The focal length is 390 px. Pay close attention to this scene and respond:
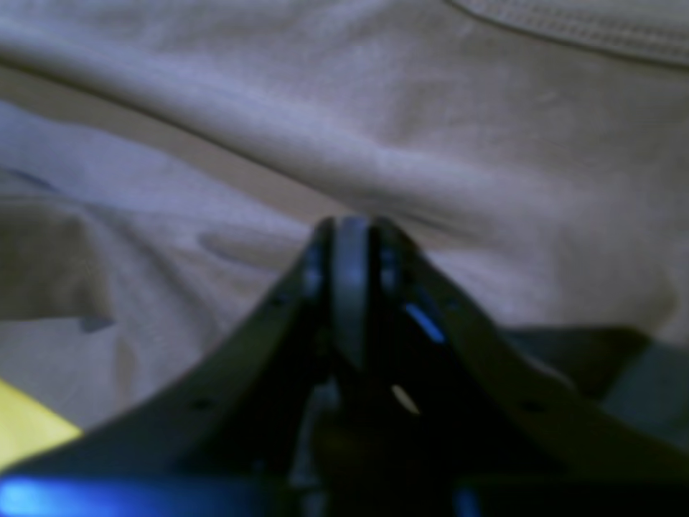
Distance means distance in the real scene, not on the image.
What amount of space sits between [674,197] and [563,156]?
2.9 cm

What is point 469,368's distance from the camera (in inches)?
2.48

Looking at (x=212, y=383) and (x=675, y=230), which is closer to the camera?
(x=212, y=383)

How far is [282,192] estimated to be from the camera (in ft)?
0.412

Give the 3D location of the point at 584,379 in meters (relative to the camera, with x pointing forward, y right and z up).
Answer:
(0.095, 0.060, -0.030)

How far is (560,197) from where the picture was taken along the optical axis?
10.5 centimetres

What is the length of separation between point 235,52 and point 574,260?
124 millimetres

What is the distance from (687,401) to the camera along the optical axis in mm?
88

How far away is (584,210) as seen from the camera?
0.338ft

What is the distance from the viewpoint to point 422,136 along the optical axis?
0.378 feet

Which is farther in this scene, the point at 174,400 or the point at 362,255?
the point at 362,255

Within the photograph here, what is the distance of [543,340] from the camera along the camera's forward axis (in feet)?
0.322

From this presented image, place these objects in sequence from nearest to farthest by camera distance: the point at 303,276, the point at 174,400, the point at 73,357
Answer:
the point at 174,400
the point at 303,276
the point at 73,357

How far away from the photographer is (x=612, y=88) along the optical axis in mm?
100

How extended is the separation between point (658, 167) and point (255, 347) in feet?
0.356

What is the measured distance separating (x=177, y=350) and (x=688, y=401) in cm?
13.9

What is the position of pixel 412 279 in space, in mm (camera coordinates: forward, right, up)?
(89, 16, -5)

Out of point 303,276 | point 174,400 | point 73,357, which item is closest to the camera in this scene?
point 174,400

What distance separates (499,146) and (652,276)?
52mm

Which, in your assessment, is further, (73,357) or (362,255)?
(73,357)

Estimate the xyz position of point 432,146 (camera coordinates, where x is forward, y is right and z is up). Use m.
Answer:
(0.114, 0.026, 0.033)

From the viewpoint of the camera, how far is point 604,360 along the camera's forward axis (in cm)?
9.4
